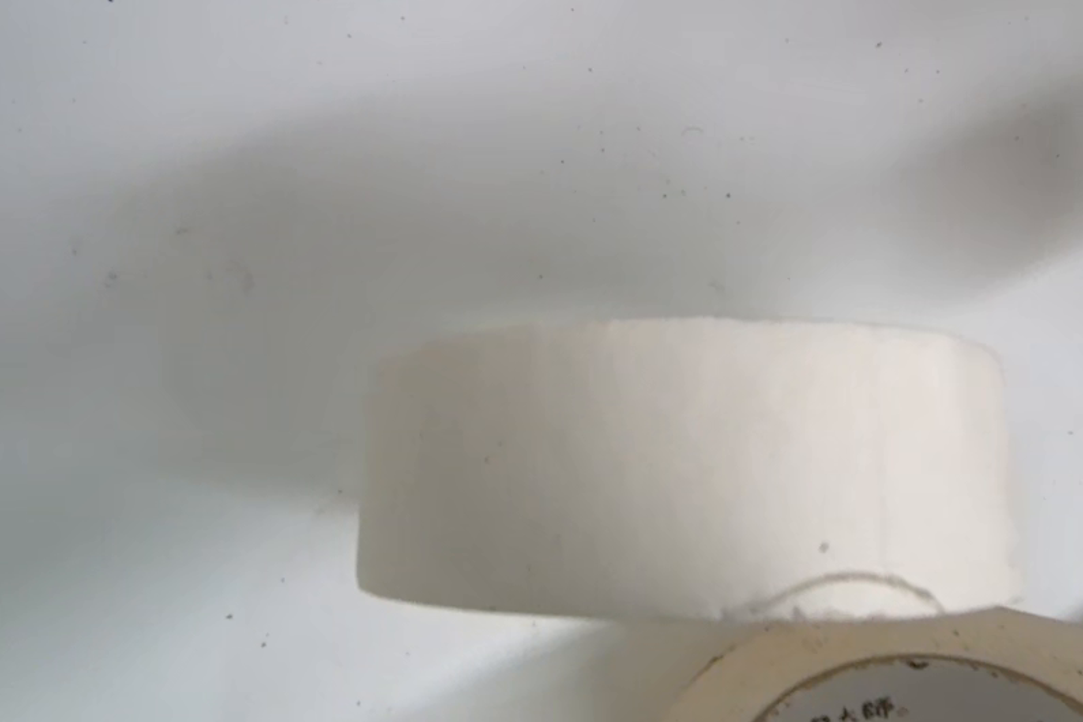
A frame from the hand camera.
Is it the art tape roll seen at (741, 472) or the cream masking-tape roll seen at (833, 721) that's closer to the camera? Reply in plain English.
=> Of the art tape roll seen at (741, 472) and the cream masking-tape roll seen at (833, 721), the shallower in depth is the art tape roll.
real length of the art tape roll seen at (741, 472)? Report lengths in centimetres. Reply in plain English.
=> The longest visible dimension of the art tape roll seen at (741, 472) is 9.5 cm.
